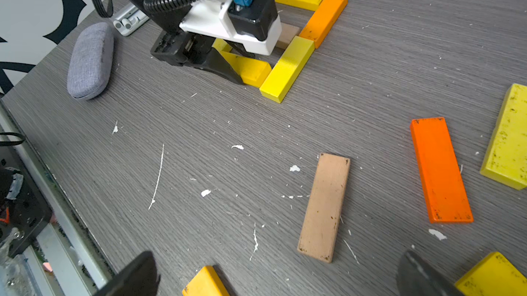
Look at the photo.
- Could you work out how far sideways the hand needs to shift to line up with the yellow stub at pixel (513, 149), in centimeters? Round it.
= right: 19
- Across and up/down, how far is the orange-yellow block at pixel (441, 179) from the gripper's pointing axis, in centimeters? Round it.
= right: 14, down: 5
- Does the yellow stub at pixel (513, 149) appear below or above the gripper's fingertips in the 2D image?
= above
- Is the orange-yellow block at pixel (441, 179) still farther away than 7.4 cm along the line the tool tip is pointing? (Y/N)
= Y
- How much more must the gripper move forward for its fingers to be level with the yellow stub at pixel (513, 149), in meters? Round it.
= 0.12
